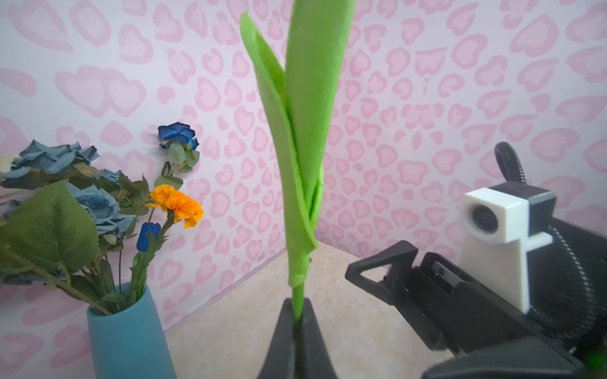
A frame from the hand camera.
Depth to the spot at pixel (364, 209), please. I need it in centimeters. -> 80.0
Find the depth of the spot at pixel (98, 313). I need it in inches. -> 11.7
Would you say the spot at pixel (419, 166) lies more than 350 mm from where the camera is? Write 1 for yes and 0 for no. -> 1
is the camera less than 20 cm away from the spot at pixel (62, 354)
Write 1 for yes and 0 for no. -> 0
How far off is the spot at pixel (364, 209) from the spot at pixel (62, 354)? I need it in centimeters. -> 82.4
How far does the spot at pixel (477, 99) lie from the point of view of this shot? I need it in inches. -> 21.6
